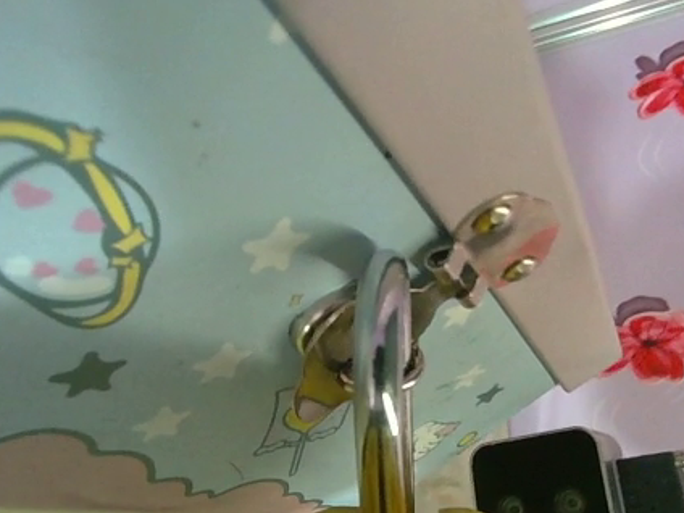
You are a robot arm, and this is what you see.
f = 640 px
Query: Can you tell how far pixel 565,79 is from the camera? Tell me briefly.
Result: Approximately 70.7 centimeters.
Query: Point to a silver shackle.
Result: 386,386
